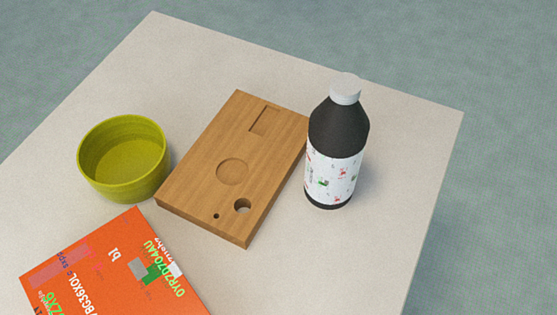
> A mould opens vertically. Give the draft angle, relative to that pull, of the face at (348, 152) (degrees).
0°
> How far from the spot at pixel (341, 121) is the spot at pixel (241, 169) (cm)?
18.5 cm
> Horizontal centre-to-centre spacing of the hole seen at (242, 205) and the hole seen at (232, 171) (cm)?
5.1 cm
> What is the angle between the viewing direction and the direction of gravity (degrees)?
34°
